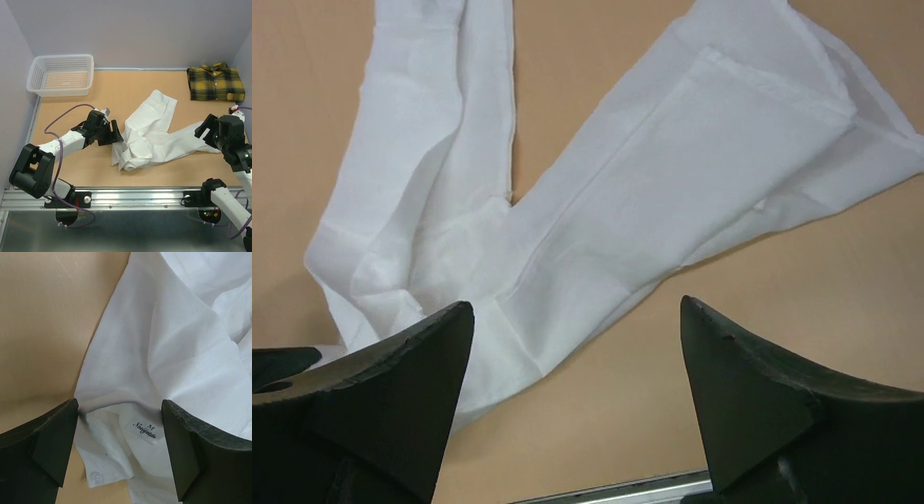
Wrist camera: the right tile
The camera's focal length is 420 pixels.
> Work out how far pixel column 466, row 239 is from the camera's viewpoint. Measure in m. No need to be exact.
0.40 meters
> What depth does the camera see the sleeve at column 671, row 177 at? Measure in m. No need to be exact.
0.33 meters
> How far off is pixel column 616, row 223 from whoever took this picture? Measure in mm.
347 millimeters
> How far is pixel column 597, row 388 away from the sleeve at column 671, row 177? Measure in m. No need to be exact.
0.19 meters
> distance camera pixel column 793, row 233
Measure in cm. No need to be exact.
30 centimeters
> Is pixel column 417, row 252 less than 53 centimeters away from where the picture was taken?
Yes
